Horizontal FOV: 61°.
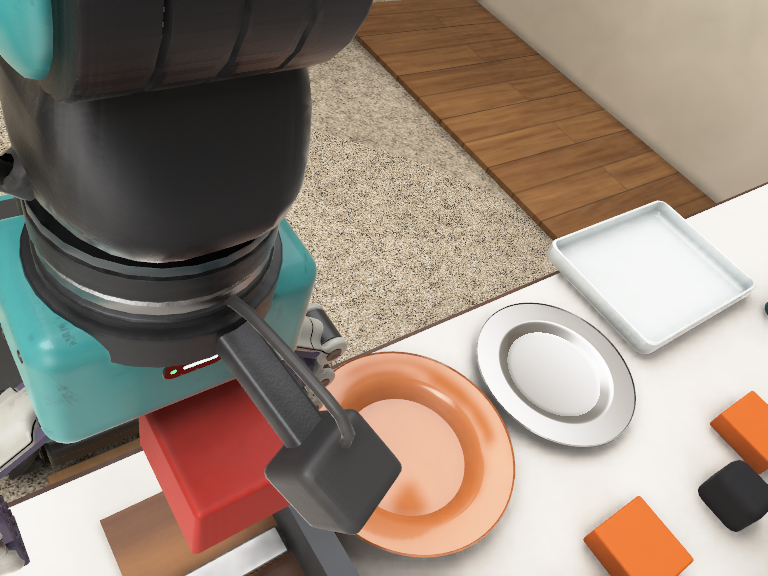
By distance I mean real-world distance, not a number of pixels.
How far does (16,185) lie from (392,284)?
1.695m

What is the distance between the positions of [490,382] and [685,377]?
0.189 m

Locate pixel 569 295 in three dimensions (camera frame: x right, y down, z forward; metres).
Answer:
(0.166, 0.007, 0.584)

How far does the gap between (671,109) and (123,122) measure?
2747mm

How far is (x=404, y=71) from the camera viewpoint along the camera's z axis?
2550mm

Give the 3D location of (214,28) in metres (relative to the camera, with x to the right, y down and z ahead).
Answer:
(-0.027, -0.042, 0.105)

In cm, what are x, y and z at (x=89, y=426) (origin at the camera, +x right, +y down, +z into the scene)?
(-8.4, 4.0, 18.7)

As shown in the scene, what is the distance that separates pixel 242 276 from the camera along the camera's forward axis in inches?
6.53

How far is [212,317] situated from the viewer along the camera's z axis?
170mm

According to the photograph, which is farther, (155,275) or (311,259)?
(311,259)

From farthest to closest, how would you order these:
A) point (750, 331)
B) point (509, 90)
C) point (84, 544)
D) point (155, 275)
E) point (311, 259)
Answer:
1. point (509, 90)
2. point (750, 331)
3. point (84, 544)
4. point (311, 259)
5. point (155, 275)

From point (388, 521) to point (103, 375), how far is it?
0.846ft

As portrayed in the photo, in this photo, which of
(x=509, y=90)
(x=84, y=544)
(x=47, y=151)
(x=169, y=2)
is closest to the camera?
(x=169, y=2)

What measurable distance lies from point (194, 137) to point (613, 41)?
285.1 cm

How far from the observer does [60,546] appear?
35.2 cm

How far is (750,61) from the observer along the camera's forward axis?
7.374 ft

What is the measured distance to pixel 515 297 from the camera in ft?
1.855

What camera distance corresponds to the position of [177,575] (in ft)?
1.167

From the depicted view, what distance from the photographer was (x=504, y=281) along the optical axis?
1.952 metres

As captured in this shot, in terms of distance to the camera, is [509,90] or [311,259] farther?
[509,90]

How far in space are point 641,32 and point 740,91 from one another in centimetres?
45.5

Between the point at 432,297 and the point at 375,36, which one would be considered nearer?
the point at 432,297

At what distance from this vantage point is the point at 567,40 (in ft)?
9.206
